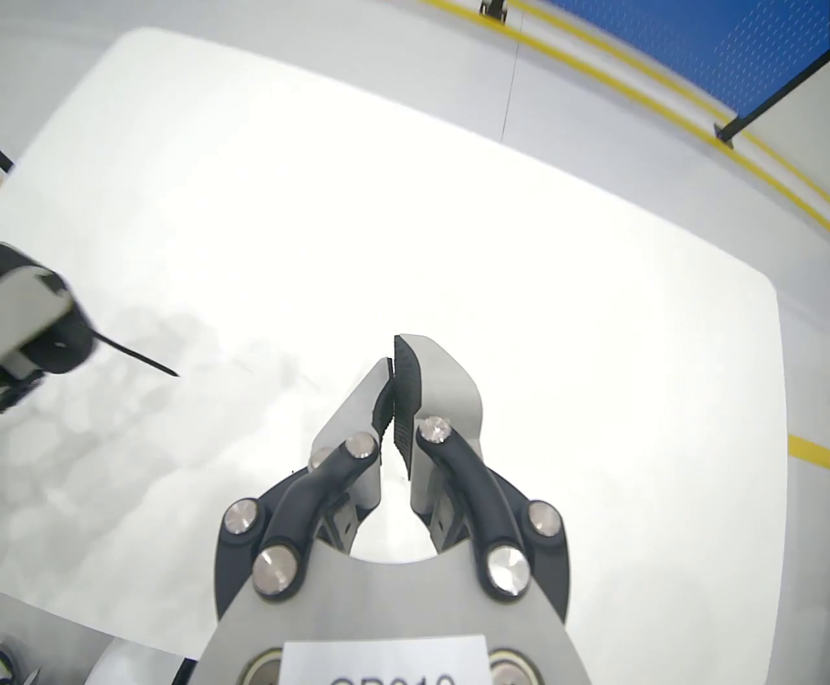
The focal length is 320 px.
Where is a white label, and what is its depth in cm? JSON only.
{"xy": [428, 660], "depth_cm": 4.7}
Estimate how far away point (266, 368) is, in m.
0.28
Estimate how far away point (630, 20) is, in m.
1.31
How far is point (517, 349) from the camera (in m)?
0.34
